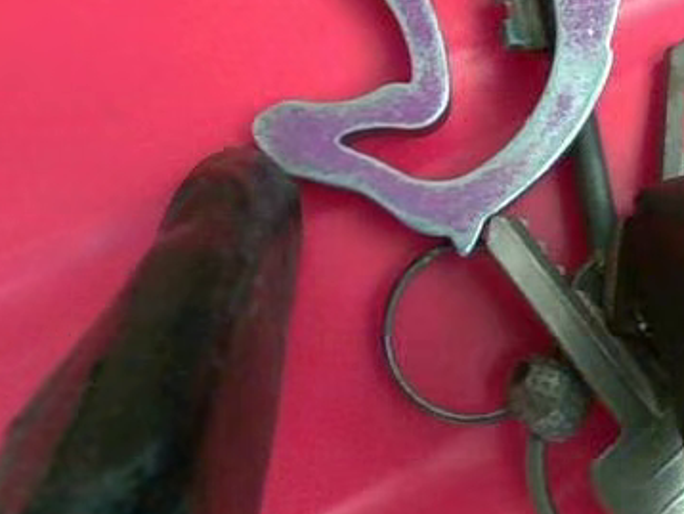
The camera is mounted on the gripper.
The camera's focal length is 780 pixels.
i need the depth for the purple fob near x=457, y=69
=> 10.8 cm.
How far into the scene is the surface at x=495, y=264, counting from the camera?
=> 10.4 cm.
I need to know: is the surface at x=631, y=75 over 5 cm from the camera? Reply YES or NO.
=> YES.
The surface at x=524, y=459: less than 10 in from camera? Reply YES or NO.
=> YES.
